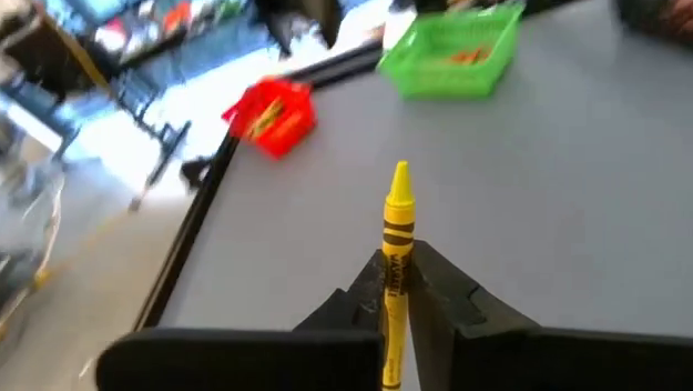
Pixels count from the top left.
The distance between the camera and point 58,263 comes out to 248 cm.
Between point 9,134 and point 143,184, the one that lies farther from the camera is point 9,134.
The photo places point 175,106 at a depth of 349 cm.
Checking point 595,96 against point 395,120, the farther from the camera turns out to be point 395,120.
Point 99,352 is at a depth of 169 cm.
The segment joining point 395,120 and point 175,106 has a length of 356 cm.
